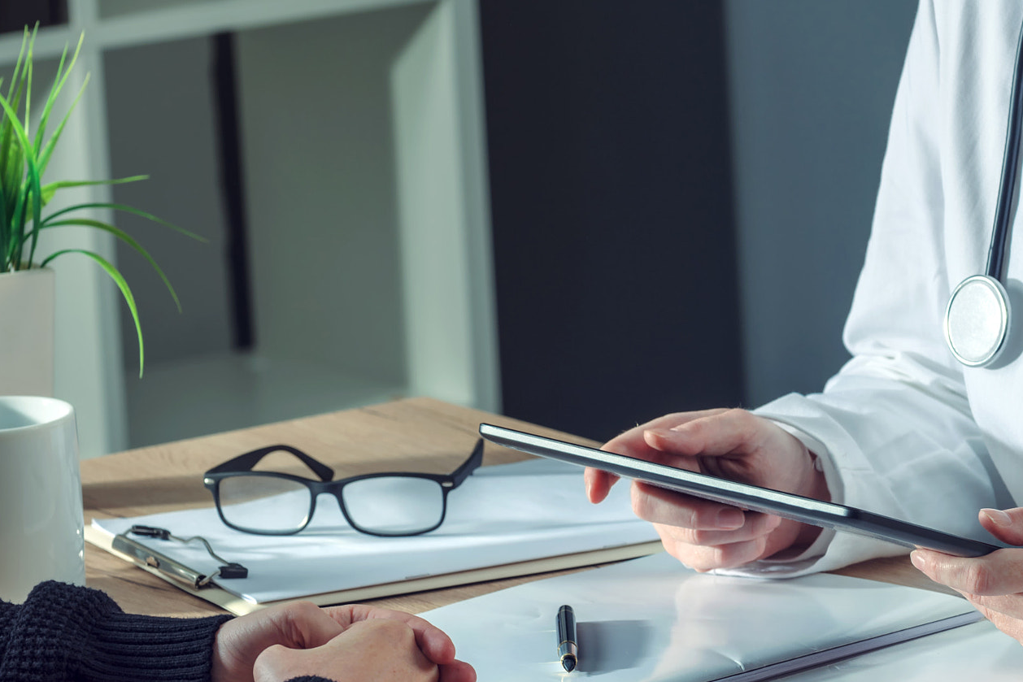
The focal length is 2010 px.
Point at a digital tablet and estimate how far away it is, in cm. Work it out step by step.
Position in the image: (740, 493)
Opposite edges: (479, 431), (998, 547)
Span in the image = sqrt((998 - 479)**2 + (547 - 431)**2) = 532 px
True span ~ 22.6 cm
Distance = focal length * true span / span in the image = 2010 * 22.6 / 532 = 85.4 cm
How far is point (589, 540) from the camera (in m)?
1.081
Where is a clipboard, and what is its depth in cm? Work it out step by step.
Position in the image: (354, 594)
Opposite edges: (93, 544), (662, 547)
Span in the image = sqrt((662 - 93)**2 + (547 - 544)**2) = 569 px
True span ~ 29.8 cm
Distance = focal length * true span / span in the image = 2010 * 29.8 / 569 = 105.3 cm
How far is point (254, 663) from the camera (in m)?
0.875
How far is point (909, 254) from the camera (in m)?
1.243
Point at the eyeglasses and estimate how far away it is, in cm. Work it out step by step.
Position in the image: (351, 495)
Opposite edges: (203, 482), (453, 490)
Span in the image = sqrt((453 - 203)**2 + (490 - 482)**2) = 250 px
True span ~ 13.9 cm
Distance = focal length * true span / span in the image = 2010 * 13.9 / 250 = 111.8 cm
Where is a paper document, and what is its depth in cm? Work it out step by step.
Position in the image: (457, 546)
Opposite edges: (97, 527), (648, 523)
Span in the image = sqrt((648 - 97)**2 + (527 - 523)**2) = 551 px
True span ~ 29.8 cm
Distance = focal length * true span / span in the image = 2010 * 29.8 / 551 = 108.7 cm
